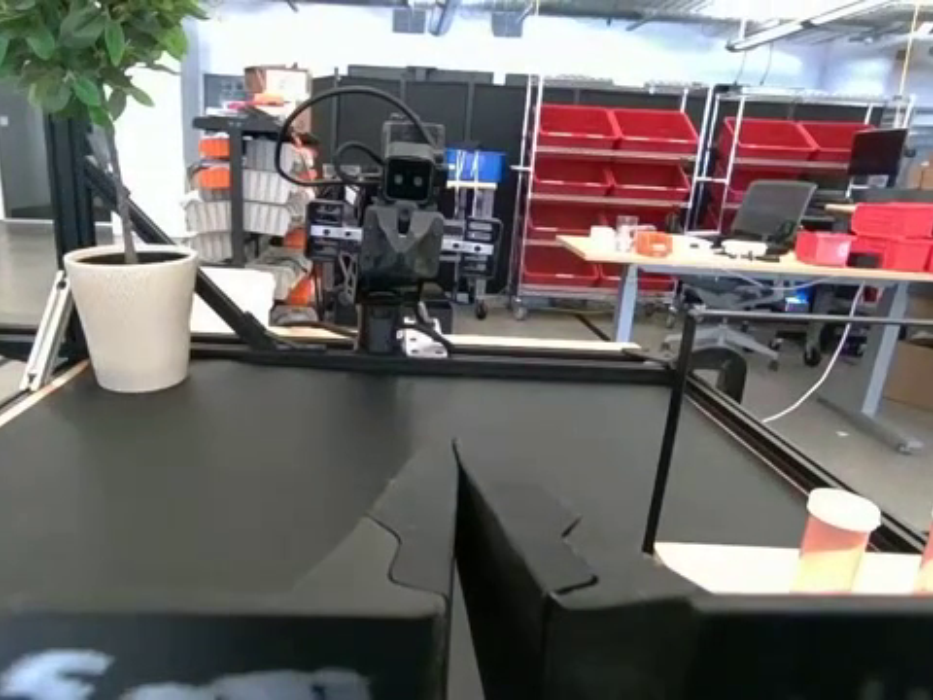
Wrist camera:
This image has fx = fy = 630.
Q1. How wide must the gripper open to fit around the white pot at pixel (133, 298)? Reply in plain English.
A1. Measured across, the white pot at pixel (133, 298) comes to 10.3 cm.

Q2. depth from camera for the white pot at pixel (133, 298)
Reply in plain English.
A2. The camera sees the white pot at pixel (133, 298) at a depth of 61.2 cm.

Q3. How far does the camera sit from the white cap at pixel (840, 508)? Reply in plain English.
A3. The white cap at pixel (840, 508) is at a depth of 28.1 cm.

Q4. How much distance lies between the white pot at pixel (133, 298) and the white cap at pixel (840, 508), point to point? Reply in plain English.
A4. The straight-line distance between the white pot at pixel (133, 298) and the white cap at pixel (840, 508) is 57.5 cm.

